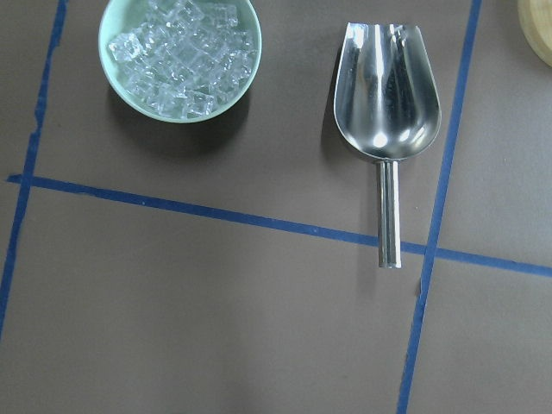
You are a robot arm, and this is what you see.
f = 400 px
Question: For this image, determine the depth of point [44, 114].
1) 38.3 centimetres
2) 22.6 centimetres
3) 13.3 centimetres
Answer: 1) 38.3 centimetres

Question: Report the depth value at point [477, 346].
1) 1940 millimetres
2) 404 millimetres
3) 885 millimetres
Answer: 2) 404 millimetres

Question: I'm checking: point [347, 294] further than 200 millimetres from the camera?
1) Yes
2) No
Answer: 1) Yes

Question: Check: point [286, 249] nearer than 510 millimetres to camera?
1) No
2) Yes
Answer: 2) Yes

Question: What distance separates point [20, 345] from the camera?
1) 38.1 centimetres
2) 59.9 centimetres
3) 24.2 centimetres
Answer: 1) 38.1 centimetres

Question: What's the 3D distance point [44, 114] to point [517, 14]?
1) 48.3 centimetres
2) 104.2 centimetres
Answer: 1) 48.3 centimetres

